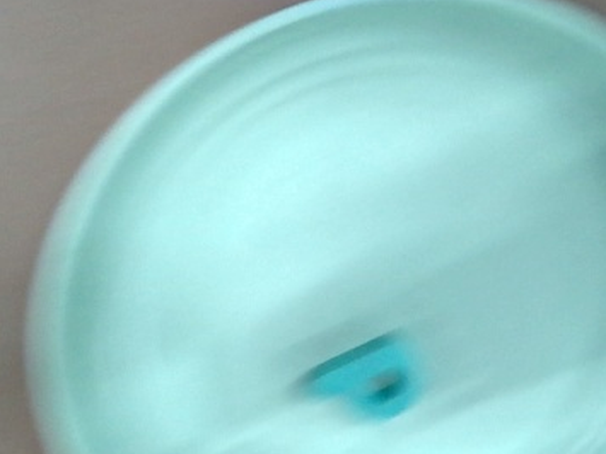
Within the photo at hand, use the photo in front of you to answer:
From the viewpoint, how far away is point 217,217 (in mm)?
187

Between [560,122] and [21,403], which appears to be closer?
[560,122]

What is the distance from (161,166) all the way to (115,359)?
5.7 centimetres

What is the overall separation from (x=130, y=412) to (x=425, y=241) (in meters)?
0.099

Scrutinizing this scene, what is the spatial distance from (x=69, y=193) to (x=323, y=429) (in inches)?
4.05

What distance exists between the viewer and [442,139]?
0.185 meters

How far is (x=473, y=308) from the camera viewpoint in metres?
0.199

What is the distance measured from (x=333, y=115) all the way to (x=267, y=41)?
0.092ft

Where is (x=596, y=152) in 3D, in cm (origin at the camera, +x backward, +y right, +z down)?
(-18.4, 8.5, -2.2)

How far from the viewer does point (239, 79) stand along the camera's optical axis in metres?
0.168

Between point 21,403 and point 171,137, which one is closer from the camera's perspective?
point 171,137

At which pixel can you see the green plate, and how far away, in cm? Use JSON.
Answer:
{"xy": [434, 168], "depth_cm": 18.7}

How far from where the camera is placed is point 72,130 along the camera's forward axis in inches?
7.31

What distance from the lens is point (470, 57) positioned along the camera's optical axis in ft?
0.569

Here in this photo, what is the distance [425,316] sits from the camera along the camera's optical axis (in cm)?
20.0

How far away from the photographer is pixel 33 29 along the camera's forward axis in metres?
0.179

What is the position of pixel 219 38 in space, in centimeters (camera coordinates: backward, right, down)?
(-18.1, -2.1, -4.9)
